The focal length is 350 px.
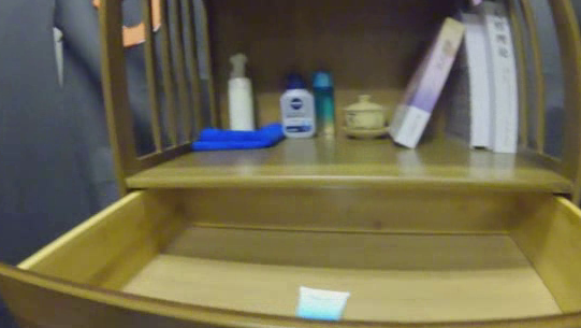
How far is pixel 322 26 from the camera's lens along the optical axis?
0.644m

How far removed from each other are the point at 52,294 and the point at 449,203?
1.527 ft

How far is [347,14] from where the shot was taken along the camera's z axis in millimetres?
629

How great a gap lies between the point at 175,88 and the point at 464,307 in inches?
21.83

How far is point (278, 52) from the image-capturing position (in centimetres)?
67.4

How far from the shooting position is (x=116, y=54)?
378 mm

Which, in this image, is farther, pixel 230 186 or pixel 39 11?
pixel 39 11

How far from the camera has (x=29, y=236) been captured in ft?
2.950

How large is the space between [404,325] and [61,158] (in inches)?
49.00

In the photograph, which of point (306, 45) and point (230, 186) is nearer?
point (230, 186)

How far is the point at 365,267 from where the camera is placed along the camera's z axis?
38.3cm

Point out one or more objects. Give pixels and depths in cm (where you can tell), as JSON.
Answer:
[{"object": "blue cloth", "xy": [237, 138], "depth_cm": 57.6}, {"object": "long box", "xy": [429, 83], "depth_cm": 47.1}, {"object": "countertop", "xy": [352, 167], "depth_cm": 39.5}, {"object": "white pump bottle", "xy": [242, 94], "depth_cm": 65.6}, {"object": "small lidded cup", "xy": [366, 116], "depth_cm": 59.4}, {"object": "small white-and-blue packet", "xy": [322, 303]}]

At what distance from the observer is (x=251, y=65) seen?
0.690 m

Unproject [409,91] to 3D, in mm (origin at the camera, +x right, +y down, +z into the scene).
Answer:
(208, -148, 568)

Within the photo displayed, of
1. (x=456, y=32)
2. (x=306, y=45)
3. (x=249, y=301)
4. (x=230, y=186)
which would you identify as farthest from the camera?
(x=306, y=45)

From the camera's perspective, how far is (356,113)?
23.62 inches

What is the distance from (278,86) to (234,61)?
0.348ft

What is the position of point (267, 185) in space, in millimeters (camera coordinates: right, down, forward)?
(-24, 26, 364)
